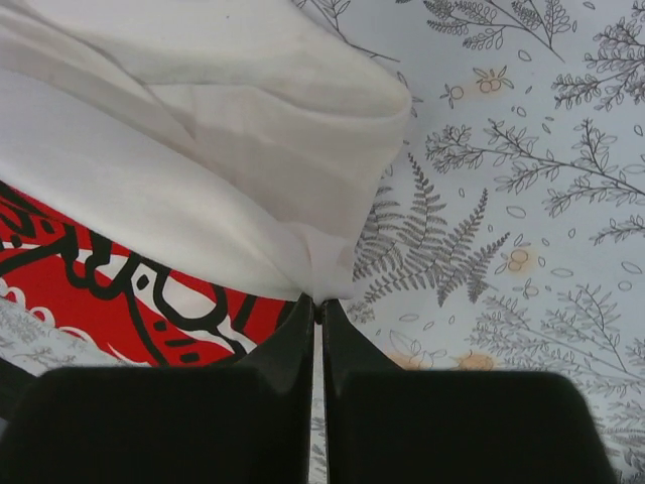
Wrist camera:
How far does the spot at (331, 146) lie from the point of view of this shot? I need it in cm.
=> 20.2 cm.
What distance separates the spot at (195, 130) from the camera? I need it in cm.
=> 21.3 cm from the camera.
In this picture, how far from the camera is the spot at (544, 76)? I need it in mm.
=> The spot at (544, 76) sits about 172 mm away.
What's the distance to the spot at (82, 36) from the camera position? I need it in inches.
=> Approximately 8.2 in.
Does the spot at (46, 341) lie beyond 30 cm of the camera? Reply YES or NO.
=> YES
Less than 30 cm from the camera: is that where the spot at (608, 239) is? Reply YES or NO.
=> YES
